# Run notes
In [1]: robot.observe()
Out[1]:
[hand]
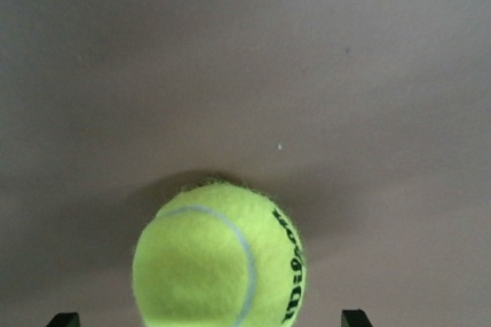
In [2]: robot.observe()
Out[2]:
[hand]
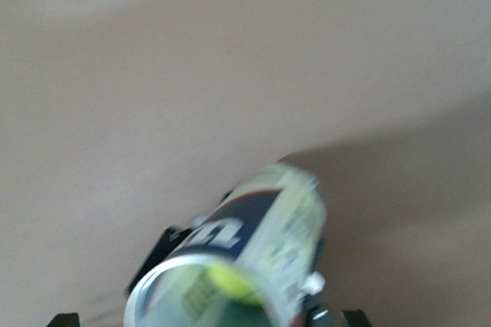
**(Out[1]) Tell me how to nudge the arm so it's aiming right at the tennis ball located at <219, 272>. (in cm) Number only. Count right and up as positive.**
(0.3, 2.2)

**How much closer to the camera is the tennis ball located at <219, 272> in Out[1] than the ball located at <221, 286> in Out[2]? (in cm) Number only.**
11.7

